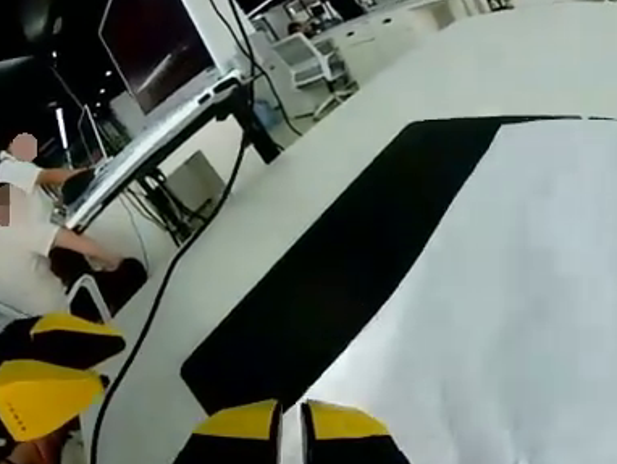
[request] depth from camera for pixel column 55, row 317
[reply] 124 mm.
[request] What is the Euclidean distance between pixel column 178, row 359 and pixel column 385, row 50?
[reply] 2553 mm.
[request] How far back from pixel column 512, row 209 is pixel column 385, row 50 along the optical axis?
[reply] 2055 mm.
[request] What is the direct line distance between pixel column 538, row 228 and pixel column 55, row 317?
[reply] 245 mm.
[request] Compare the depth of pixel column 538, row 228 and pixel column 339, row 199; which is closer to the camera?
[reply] Pixel column 538, row 228.
